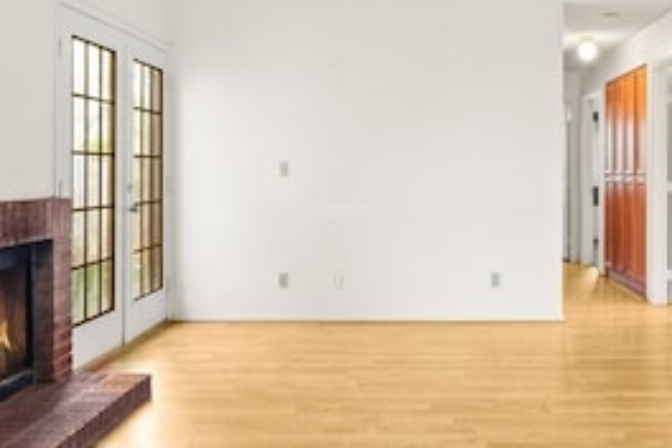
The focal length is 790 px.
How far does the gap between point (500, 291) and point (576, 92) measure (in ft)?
17.2

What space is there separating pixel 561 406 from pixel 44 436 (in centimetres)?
236

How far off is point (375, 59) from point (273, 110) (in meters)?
0.91

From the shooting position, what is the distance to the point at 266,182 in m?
6.46

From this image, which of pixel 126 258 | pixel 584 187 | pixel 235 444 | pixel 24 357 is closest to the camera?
pixel 235 444

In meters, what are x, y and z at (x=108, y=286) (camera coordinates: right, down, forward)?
(-1.44, 0.39, 5.38)

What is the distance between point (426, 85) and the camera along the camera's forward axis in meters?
6.27

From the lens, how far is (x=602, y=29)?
24.0 feet

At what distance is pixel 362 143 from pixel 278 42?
105cm

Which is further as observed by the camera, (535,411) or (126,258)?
(126,258)

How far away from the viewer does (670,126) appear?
692 centimetres

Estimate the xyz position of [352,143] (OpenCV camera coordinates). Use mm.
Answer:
(155, -652, 6369)

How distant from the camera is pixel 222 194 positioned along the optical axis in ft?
21.3

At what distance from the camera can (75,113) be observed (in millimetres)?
4760

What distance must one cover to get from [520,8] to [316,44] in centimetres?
165

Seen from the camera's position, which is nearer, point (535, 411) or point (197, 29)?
point (535, 411)

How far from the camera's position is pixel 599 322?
6223mm

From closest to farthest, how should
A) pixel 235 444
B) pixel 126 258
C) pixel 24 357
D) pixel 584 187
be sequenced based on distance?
pixel 235 444, pixel 24 357, pixel 126 258, pixel 584 187

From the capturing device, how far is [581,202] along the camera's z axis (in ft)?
33.7

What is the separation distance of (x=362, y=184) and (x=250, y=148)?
938 millimetres

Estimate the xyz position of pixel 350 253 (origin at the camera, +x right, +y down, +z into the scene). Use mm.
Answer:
(138, 224, 6428)

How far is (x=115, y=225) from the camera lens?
5.46 meters

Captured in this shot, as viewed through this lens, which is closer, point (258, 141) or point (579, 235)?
point (258, 141)
